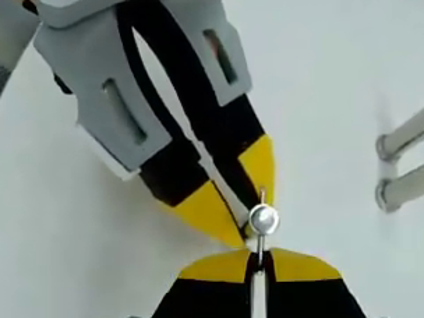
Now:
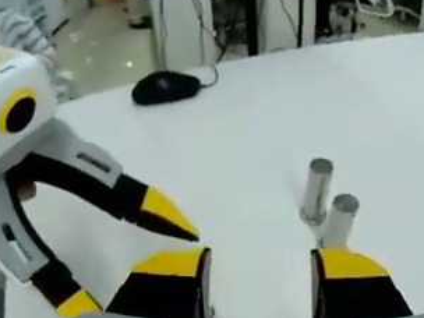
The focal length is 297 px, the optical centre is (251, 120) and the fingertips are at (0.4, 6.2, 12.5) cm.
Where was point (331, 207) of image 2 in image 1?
out of view
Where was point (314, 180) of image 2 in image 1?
[419, 122]
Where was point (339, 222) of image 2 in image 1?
out of view
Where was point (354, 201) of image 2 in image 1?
out of view
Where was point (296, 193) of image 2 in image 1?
[384, 121]
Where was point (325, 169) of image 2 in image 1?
out of view
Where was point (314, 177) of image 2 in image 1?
[421, 119]
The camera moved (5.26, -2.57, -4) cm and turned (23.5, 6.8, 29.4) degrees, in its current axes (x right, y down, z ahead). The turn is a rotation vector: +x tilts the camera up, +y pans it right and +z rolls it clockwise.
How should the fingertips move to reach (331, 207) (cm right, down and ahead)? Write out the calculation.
In image 1: out of view, so can't triangulate
Depth by eye ≈ 20.2 cm
Right of the camera ≈ 5.7 cm
Down from the camera ≈ 6.3 cm
Offset = (right, down, depth) − fingertips = (5.7, 6.3, 20.2) − (0.4, 6.2, 12.5) = (5.3, 0.1, 7.7) cm
If I closed now, would that point be between the fingertips? no
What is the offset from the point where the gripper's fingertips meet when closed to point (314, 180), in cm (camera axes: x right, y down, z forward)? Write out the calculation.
In image 1: (419, 122)
Lens distortion: too large to triangulate
Depth by eye ≈ 22.8 cm
Right of the camera ≈ 5.0 cm
Down from the camera ≈ 4.8 cm
Offset = (right, down, depth) − fingertips = (5.0, 4.8, 22.8) − (0.4, 6.2, 12.5) = (4.6, -1.4, 10.3) cm
If I closed now, would that point be between the fingertips? no
